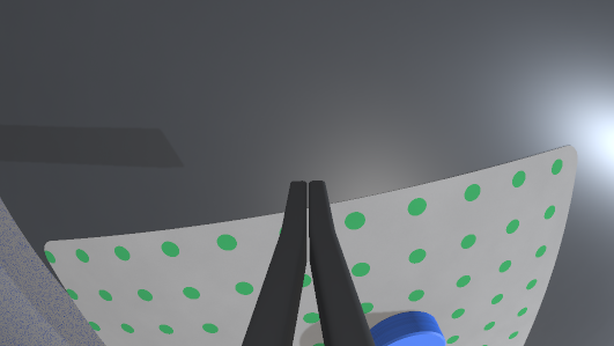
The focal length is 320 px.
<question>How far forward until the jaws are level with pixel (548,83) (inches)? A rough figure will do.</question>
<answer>Pixel (548,83): 2 in.</answer>
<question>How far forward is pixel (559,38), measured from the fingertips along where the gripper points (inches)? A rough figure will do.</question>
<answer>Around 2 in to go.</answer>
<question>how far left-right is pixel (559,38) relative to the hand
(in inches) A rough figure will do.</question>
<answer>Just about 5 in to the right.</answer>
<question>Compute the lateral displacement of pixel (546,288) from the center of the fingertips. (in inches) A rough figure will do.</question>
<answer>8 in to the right.</answer>
